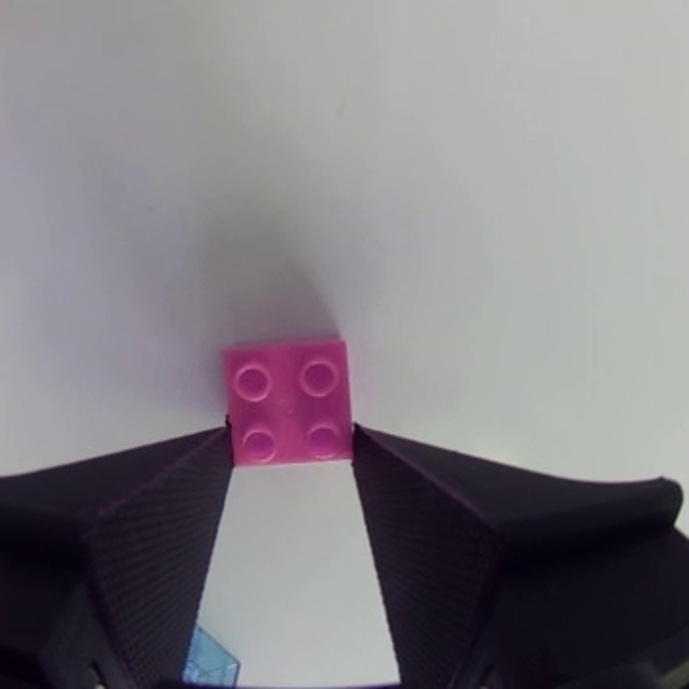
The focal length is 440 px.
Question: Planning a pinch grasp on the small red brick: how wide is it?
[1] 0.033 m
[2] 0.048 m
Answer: 1

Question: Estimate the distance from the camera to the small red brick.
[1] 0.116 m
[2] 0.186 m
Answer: 1

